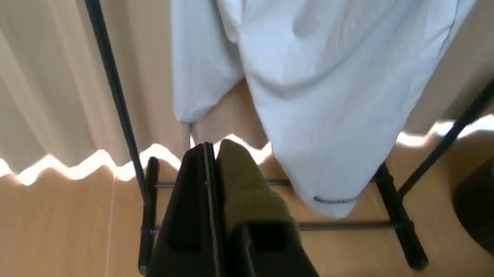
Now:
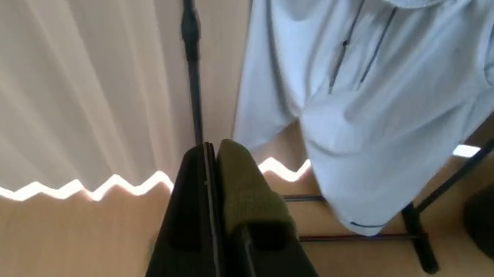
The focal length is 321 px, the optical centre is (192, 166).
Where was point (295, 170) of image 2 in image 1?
[258, 148]
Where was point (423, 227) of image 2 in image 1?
[408, 215]
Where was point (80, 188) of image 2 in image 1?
[7, 170]
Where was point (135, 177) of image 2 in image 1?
[67, 156]
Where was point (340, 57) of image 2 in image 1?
out of view
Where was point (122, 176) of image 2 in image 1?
[55, 156]
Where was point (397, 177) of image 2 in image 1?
[365, 109]
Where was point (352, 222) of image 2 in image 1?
[315, 197]
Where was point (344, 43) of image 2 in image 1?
out of view
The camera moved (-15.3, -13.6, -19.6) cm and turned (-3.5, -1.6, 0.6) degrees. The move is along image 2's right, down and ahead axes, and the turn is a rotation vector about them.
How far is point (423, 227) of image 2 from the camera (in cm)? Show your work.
Same point in image 1: (408, 215)
Lens distortion: small
Corrected for the turn = (408, 215) rotated by (3.5, 1.6, -0.6) degrees = (420, 194)
Parallax in y = 194 − 227 = -33 px
Pixels from centre = 194 − 166 = 28 px
Depth = (focal length × move down − pixels from centre × move ahead) ÷ parallax = (321 × (-13.6) − 28 × (-19.6)) ÷ (-33) = (-4365.6 − (-548.8)) ÷ (-33) = -3816.8 ÷ (-33) = 115.7 cm
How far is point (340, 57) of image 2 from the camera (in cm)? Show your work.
Same point in image 1: out of view, so can't triangulate
Depth ≈ 58.4 cm
